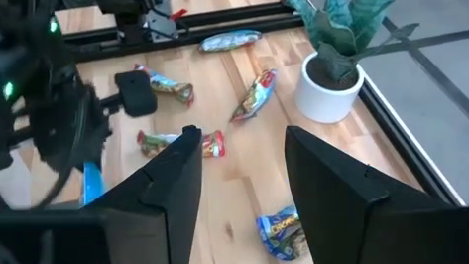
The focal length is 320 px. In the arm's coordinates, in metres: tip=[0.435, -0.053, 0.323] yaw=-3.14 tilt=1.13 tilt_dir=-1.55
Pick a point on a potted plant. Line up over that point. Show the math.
Potted plant: at (334, 61)
Where the gripper would land: below the picture
Offset right in the picture: about 0.134 m
Offset up in the picture: about 0.265 m
Picture right, in the arm's axes = (cos(yaw), sin(yaw)) = (cos(-3.14), sin(-3.14)) = (-1.000, -0.002)
Picture up, in the arm's axes = (-sin(yaw), cos(yaw)) = (0.002, -1.000)
Move = offset right * picture right + offset up * picture up = 0.134 * (-1.000, -0.002) + 0.265 * (0.002, -1.000) = (-0.133, -0.265) m
Goal = tip + move = (0.435, -0.053) + (-0.133, -0.265) = (0.302, -0.318) m
Distance to move = sqrt((-0.133)^2 + (-0.265)^2) = 0.297 m
Lined up before the move (within 0.02 m)? 0.297 >= 0.02, so no
